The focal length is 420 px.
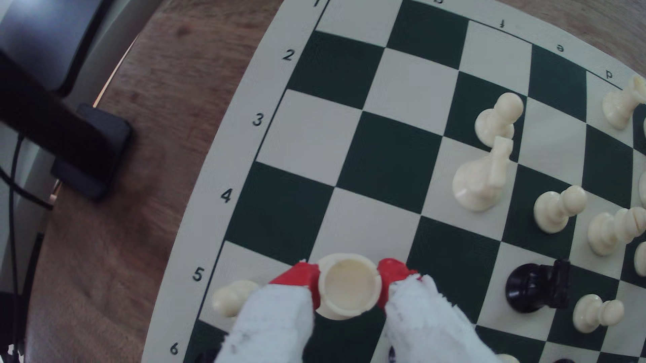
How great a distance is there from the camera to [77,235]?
177 millimetres

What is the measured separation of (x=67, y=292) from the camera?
16.9 centimetres

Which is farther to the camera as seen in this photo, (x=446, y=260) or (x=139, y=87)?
(x=139, y=87)

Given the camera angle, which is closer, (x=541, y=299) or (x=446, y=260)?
(x=541, y=299)

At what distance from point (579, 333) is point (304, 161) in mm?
153

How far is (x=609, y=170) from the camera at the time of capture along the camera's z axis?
0.561ft

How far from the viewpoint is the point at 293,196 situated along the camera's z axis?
0.574 ft

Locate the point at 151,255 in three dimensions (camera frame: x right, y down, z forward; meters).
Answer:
(-0.086, 0.031, 0.172)

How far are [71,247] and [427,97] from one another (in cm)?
19.8

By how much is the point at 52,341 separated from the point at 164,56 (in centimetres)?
17.8

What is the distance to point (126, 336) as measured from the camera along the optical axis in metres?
0.16

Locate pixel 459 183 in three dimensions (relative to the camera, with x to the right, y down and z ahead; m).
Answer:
(0.050, -0.003, 0.169)

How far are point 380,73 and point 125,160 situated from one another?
13.4cm

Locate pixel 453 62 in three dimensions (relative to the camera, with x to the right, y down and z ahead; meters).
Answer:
(0.056, -0.063, 0.189)

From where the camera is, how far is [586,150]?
17.4 cm

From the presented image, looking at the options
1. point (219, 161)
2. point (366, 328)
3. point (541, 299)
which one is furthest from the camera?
point (219, 161)

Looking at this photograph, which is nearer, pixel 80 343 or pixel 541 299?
pixel 541 299

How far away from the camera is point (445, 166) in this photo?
0.17 metres

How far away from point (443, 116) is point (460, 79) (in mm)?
23

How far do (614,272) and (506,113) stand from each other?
100 millimetres

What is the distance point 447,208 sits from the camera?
0.17 meters

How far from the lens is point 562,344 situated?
15.0 centimetres

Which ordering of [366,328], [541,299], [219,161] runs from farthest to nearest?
[219,161], [366,328], [541,299]
